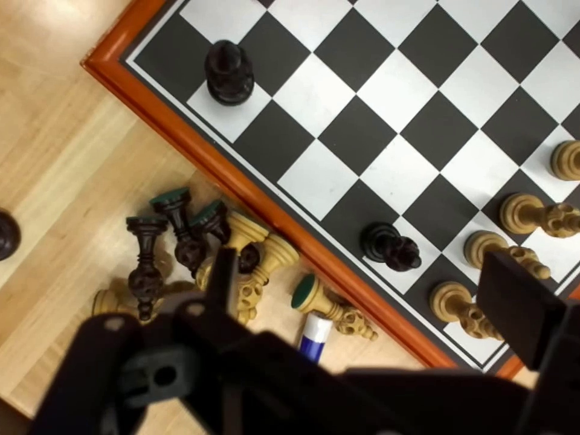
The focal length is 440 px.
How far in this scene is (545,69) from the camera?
30.3cm

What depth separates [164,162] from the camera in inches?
12.06

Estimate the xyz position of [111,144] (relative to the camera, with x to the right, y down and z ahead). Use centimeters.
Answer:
(-12.3, -5.0, 30.2)

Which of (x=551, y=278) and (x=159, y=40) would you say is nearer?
(x=159, y=40)

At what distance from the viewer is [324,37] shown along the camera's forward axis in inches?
11.37

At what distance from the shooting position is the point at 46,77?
0.963 feet

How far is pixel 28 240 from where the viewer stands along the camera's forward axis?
0.304 m

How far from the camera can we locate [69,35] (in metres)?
0.292

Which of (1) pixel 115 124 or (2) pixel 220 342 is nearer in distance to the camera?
(2) pixel 220 342

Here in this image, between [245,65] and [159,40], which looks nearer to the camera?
[245,65]

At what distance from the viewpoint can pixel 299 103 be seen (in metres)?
0.291

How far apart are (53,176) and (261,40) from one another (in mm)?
168

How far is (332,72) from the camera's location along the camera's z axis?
0.956ft

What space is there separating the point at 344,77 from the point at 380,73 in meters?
0.025

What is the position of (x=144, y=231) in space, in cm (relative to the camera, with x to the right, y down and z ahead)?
(-9.5, 0.9, 28.7)

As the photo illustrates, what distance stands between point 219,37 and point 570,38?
23.4cm

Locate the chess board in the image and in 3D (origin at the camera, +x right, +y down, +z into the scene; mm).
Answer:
[396,163], at (72, -37, 301)

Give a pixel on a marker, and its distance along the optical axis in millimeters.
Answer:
(313,339), 312 millimeters

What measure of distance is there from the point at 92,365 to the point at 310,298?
0.221 meters
